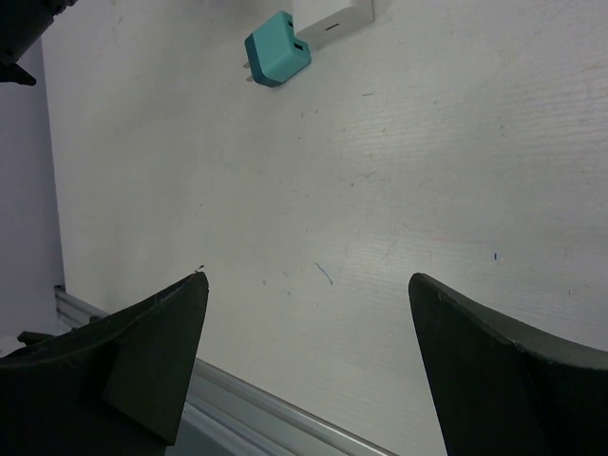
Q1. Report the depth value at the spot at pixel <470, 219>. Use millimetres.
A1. It's about 234mm away.

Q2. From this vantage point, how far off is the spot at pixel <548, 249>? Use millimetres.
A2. It's about 208mm away.

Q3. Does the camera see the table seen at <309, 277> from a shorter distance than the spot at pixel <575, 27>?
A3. no

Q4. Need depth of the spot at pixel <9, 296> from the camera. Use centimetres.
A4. 70.6cm from the camera.

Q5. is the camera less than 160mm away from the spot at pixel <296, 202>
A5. no

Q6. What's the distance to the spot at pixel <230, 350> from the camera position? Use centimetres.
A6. I'd estimate 41.1cm.

